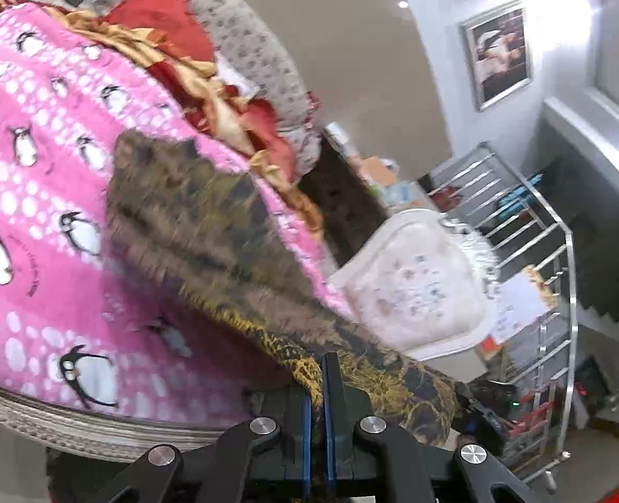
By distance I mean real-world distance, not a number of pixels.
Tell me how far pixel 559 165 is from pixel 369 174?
3.25 metres

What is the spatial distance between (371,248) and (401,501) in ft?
3.33

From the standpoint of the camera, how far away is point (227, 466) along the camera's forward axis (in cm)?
5.9

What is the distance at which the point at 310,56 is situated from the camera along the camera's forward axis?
1446 millimetres

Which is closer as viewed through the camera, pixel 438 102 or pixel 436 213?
pixel 436 213

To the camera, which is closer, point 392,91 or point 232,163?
point 232,163

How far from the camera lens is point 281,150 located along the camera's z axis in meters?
1.29

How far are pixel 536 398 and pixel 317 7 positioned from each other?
126.91 inches

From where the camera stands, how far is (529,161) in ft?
10.00

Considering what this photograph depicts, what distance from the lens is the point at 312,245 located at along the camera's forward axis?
39.15 inches

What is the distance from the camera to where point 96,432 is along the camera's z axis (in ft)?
0.54

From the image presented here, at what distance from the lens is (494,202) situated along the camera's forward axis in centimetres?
283.9

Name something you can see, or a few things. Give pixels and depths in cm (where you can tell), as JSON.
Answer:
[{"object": "pink penguin blanket", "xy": [0, 215]}, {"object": "grey flowered headboard", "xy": [259, 61], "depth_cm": 110.6}, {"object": "metal rack", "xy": [543, 267]}, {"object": "white cushioned chair", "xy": [417, 288], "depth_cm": 96.7}]

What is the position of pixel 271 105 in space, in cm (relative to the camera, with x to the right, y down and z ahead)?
(-15.9, -61.0, 125.1)

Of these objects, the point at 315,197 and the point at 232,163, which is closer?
the point at 232,163

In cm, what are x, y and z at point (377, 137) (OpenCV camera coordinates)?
(45.5, -78.5, 208.6)

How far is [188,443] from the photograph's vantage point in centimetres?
22.2

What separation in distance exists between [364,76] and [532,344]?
8.642 feet
